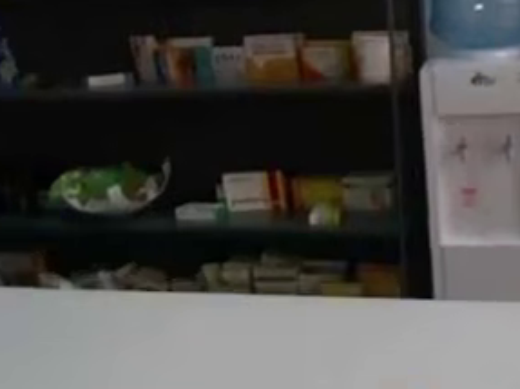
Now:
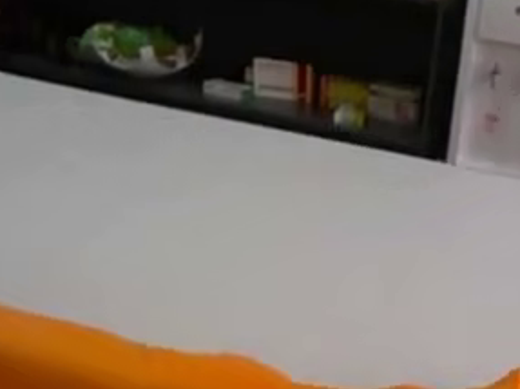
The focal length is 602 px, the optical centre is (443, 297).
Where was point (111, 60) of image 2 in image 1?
[82, 206]
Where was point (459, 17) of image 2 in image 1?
[415, 99]
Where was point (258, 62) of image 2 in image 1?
[227, 178]
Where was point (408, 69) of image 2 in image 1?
[375, 158]
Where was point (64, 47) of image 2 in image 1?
[35, 202]
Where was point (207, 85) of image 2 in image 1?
[179, 212]
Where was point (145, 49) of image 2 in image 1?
[113, 189]
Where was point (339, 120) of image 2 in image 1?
[315, 221]
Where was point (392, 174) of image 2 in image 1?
[333, 327]
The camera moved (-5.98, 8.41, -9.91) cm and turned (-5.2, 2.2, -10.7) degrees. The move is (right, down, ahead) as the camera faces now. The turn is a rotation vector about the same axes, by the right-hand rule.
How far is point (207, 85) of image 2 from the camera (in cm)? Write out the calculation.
In image 1: (179, 212)
Lens distortion: small
With the camera's turn undone = (179, 212) rotated by (5.2, -2.2, 10.7) degrees = (172, 102)
Disparity in x = 172 - 207 = -35 px
Pixels from centre = 172 - 443 = -271 px
Depth = (focal length * move right - pixels from centre * move ahead) / disparity = (602 * (-5.98) - (-271) * (-9.91)) / (-35) = (-3599.96 - 2685.61) / (-35) = -6285.57 / (-35) = 179.6 cm
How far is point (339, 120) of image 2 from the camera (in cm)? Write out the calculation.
In image 1: (315, 221)
Lens distortion: small
With the camera's turn undone = (315, 221) rotated by (5.2, -2.2, 10.7) degrees = (310, 139)
Disparity in x = 310 - 339 = -29 px
Pixels from centre = 310 - 443 = -133 px
Depth = (focal length * move right - pixels from centre * move ahead) / disparity = (602 * (-5.98) - (-133) * (-9.91)) / (-29) = (-3599.96 - 1318.03) / (-29) = -4917.99 / (-29) = 169.6 cm
